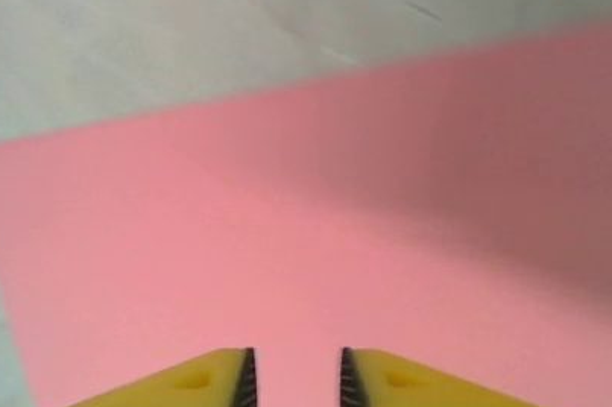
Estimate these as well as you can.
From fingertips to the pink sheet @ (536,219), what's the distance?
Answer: Roughly 0.048 metres.
